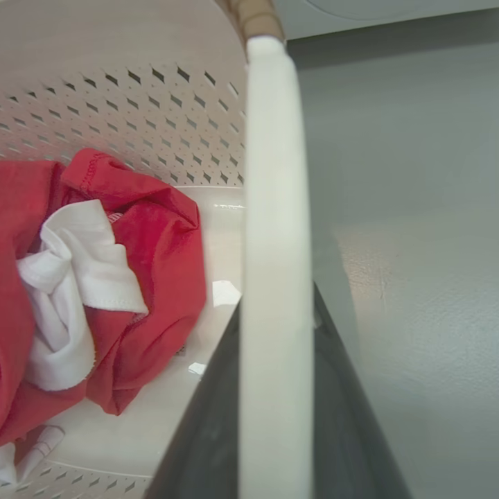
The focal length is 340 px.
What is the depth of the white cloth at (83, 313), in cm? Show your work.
Physical span ≈ 8.5 cm
Edge pixels: (76, 203), (88, 373)
Span in pixels = √((88 − 76)² + (373 − 203)²) = 170 px
Depth = focal length × physical span ÷ span in pixels = 340 × 8.5 ÷ 170 = 17.0 cm
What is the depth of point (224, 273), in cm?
21.3
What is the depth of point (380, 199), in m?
0.207
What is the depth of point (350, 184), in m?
0.213
